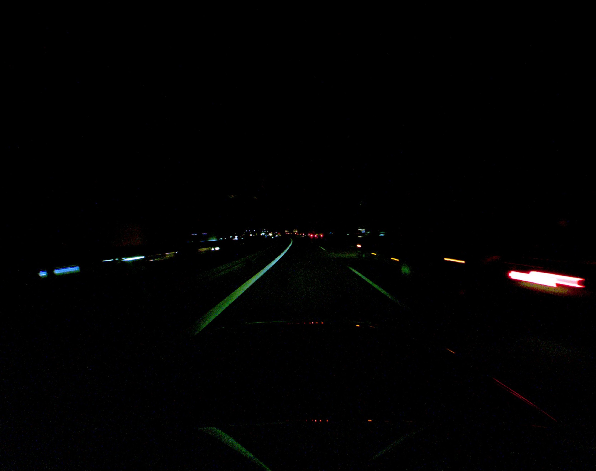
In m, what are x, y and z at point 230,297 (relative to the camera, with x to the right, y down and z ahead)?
(-1.82, 1.57, 5.62)

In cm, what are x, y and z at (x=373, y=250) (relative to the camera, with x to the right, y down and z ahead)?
(297, 68, 925)

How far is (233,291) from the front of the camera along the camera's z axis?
618 cm

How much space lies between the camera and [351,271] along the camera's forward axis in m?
9.08

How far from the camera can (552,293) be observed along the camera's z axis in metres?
2.92

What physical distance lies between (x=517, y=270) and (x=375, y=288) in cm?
342

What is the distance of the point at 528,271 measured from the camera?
291 cm

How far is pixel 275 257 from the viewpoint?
596 inches

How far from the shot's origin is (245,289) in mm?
6447

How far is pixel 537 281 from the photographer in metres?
2.90

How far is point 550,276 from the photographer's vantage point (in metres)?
2.69

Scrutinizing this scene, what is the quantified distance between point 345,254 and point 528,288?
44.9ft

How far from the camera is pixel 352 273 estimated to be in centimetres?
862

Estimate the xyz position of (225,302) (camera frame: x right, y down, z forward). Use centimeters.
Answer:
(-178, 156, 519)
